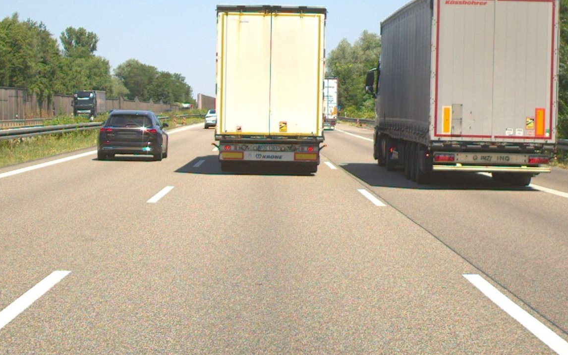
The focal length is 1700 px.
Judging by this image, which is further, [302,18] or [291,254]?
[302,18]

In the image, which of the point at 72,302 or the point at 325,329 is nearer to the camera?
the point at 325,329

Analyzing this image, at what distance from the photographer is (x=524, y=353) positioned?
35.4ft

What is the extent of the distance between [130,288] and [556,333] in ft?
13.7

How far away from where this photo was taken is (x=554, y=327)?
1213 centimetres

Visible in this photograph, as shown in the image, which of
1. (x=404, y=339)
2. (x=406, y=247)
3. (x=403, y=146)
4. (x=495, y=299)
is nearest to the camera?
(x=404, y=339)

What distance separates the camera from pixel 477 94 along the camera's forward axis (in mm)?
32614

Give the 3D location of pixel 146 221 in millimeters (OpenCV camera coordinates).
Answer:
(-1851, 584, 22962)

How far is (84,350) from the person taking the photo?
35.1ft

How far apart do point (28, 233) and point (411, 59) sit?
73.9 feet

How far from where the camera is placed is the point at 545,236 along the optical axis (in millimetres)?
20802

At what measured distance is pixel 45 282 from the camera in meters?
14.9

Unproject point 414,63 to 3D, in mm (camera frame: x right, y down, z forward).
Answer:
(3160, -2743, 40985)

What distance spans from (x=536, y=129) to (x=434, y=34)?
4.28 meters

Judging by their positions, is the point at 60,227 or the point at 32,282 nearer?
the point at 32,282

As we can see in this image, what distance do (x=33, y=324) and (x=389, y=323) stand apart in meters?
2.53

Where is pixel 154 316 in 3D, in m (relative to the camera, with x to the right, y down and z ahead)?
(-0.95, 1.01, 12.49)

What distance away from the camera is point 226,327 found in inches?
471

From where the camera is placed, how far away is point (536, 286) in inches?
587

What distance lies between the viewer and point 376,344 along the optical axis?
1131 cm

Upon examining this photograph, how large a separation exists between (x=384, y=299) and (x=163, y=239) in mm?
6399

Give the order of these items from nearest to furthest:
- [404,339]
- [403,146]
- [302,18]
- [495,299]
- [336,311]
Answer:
1. [404,339]
2. [336,311]
3. [495,299]
4. [302,18]
5. [403,146]

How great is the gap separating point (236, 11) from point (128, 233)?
1899cm
